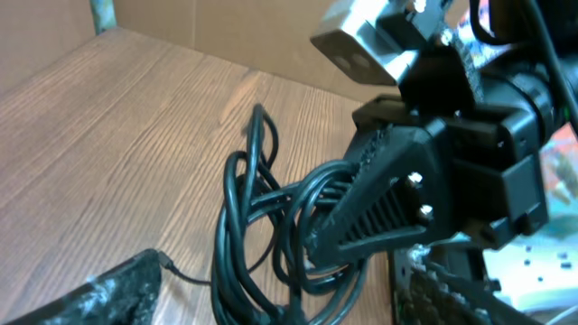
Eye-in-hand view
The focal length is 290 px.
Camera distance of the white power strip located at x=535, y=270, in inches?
11.6 inches, roughly.

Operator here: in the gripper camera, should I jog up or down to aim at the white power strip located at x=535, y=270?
I'd say down.

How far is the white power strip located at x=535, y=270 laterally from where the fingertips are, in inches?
From here, 9.8 inches right.

